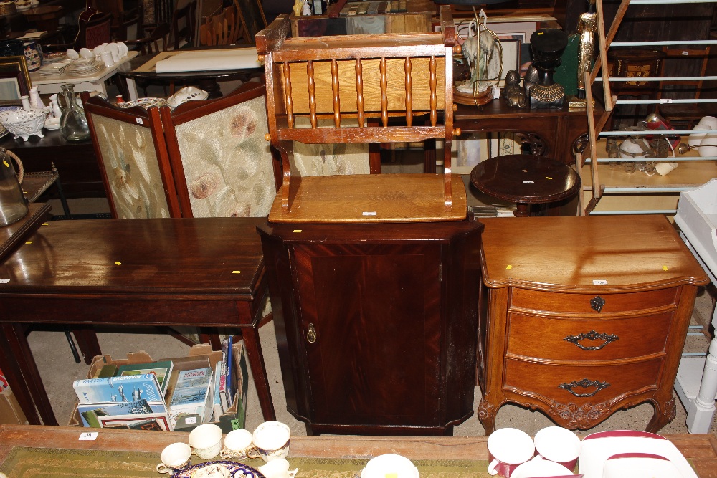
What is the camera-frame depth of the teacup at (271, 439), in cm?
176.2
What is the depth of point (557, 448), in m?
1.666
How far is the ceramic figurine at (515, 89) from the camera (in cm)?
318.2
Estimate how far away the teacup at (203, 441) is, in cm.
177.8
